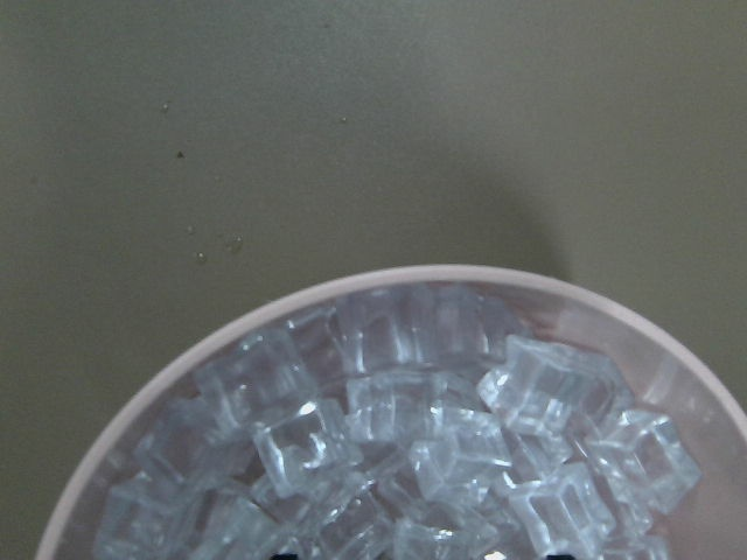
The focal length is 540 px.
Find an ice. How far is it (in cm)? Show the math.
Position in the image: (562, 510)
Endpoints: (529, 535), (601, 498)
Size in pixels = √((601 − 529)² + (535 − 498)²) = 81 px
True size ≈ 2.7 cm
Depth = focal length × true size ÷ size in pixels = 540 × 2.7 ÷ 81 = 18.0 cm
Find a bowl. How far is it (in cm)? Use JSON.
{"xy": [668, 379], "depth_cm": 17.2}
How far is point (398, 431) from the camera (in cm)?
17.1
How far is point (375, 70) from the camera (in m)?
0.211
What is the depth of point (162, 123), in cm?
20.6
